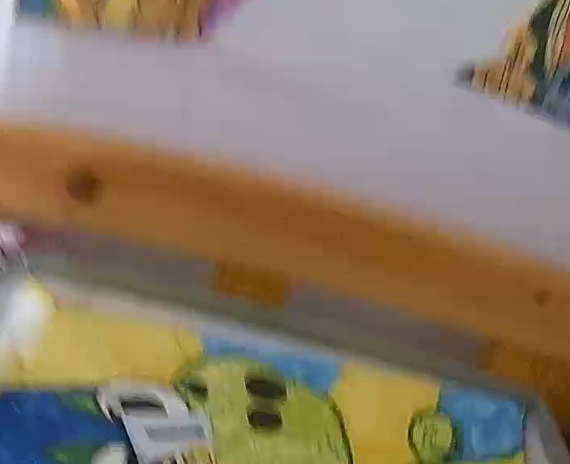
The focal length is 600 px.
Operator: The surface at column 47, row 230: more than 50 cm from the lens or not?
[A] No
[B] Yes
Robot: [A] No
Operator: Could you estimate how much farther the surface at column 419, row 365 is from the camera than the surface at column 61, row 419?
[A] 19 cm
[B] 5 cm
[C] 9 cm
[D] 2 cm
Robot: [C] 9 cm
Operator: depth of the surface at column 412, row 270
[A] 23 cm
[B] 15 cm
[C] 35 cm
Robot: [C] 35 cm
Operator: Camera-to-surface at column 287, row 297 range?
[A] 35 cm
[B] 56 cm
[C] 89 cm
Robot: [A] 35 cm
